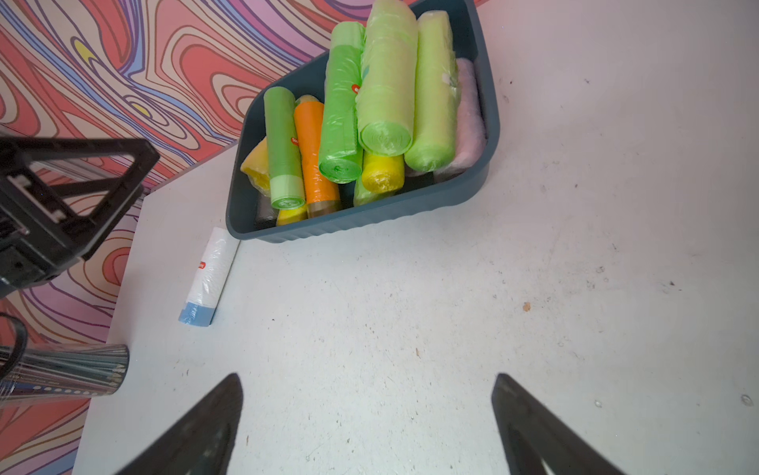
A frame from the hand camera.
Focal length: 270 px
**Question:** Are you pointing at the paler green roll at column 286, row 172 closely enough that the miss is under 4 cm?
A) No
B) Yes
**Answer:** A

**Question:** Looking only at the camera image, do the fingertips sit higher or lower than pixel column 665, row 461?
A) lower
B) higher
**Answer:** B

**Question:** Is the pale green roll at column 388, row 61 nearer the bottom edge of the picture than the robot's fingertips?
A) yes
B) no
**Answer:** B

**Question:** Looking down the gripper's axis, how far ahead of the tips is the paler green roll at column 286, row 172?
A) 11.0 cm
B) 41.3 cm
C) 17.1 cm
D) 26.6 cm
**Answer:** D

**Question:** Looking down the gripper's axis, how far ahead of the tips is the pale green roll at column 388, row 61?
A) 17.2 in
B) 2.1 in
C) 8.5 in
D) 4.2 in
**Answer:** C

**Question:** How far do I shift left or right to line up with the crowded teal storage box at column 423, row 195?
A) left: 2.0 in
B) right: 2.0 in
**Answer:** B

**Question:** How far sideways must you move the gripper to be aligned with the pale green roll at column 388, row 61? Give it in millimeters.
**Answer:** Right: 18 mm

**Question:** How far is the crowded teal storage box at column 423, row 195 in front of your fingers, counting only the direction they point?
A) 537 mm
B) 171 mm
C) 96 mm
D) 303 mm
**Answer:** B

